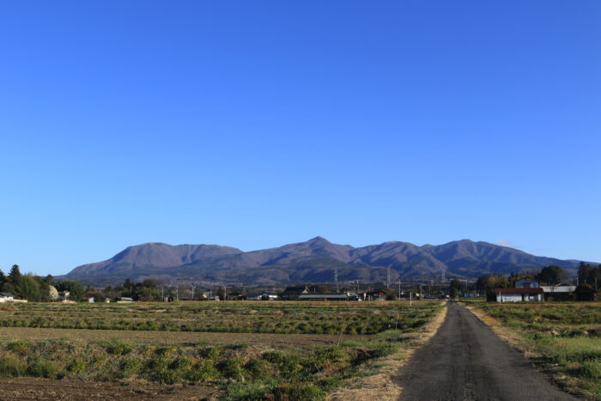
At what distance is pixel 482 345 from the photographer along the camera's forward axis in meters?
31.5

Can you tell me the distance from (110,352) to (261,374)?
9834 mm

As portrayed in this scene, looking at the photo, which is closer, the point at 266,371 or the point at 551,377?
the point at 551,377

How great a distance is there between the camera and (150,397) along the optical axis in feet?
66.5

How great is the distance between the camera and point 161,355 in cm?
2773

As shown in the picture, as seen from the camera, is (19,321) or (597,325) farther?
(19,321)

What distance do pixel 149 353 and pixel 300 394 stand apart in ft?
48.7

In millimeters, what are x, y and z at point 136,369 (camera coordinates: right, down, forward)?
(-8404, 8645, 26000)

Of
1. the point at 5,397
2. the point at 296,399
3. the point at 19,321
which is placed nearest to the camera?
the point at 296,399

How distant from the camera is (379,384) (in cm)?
1833

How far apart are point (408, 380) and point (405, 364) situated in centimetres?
414

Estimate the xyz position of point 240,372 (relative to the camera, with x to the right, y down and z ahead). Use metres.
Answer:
(-2.90, 8.34, 24.70)

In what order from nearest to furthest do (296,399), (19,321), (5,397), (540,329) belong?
(296,399)
(5,397)
(540,329)
(19,321)

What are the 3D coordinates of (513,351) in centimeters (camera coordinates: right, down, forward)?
(1187, 841, 2830)

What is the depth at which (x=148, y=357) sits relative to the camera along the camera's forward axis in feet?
90.1

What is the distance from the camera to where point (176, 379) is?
79.0 feet

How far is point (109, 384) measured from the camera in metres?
23.4

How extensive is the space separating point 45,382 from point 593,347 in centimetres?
2804

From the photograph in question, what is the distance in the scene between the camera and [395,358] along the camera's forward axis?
24.8 meters

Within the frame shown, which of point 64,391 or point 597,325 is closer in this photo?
point 64,391

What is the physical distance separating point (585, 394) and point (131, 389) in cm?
1743

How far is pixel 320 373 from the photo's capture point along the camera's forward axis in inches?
896

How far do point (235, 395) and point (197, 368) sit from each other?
800cm
